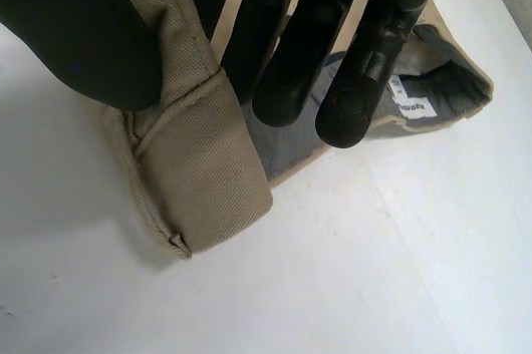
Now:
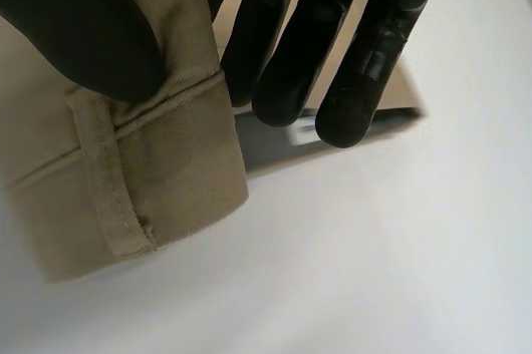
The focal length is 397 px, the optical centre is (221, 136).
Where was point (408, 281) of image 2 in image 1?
[454, 345]
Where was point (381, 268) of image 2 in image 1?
[426, 332]
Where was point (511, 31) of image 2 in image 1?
[509, 60]
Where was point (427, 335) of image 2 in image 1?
out of view
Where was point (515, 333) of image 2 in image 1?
out of view
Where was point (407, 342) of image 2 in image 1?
out of view
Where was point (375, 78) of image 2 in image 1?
on the gripper
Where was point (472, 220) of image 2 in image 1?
[503, 265]
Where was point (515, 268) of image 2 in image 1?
out of view
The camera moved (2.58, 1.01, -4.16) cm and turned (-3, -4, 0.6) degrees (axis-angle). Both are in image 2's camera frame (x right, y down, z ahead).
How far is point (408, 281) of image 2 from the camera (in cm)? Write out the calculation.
Same point in image 1: (454, 345)
Lens distortion: small
With the camera's turn undone = (454, 345) rotated by (3, 4, -0.6) degrees = (488, 325)
Shift in x = 488 - 408 = 80 px
Pixels from centre = 488 - 221 = 267 px
Depth = (focal length × move right - pixels from centre × move ahead) / shift = (397 × 2.58 - 267 × (-4.16)) / 80 = (1024.26 - (-1110.72)) / 80 = 2134.98 / 80 = 26.7 cm
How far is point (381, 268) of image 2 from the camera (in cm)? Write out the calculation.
Same point in image 1: (426, 332)
Lens distortion: small
With the camera's turn undone = (426, 332) rotated by (3, 4, -0.6) degrees = (459, 312)
Shift in x = 459 - 381 = 78 px
Pixels from centre = 459 - 221 = 238 px
Depth = (focal length × move right - pixels from centre × move ahead) / shift = (397 × 2.58 - 238 × (-4.16)) / 78 = (1024.26 - (-990.08)) / 78 = 2014.34 / 78 = 25.8 cm
